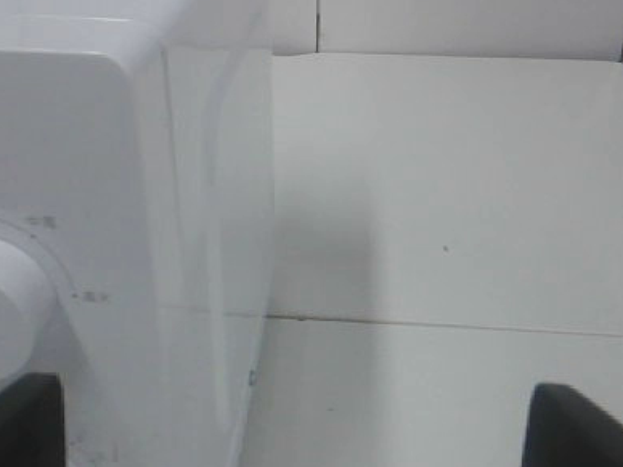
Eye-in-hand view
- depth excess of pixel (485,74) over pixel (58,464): 30 in.
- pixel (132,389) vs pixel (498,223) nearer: Pixel (132,389).
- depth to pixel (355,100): 32 in.
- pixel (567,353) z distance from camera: 19 in.
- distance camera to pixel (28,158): 8 in.
